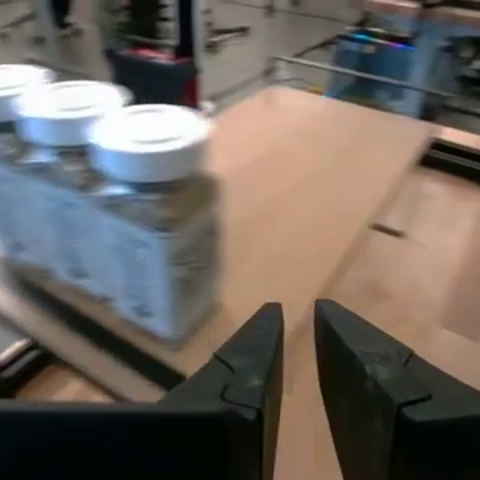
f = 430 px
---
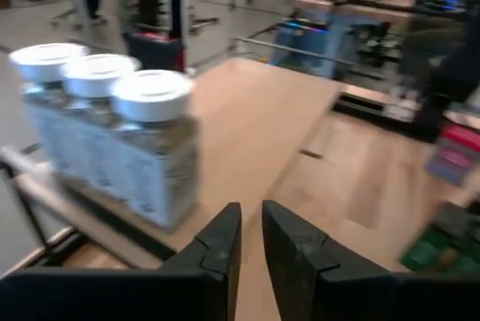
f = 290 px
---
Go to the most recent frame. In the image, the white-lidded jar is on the left.
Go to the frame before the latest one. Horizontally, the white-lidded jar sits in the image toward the left.
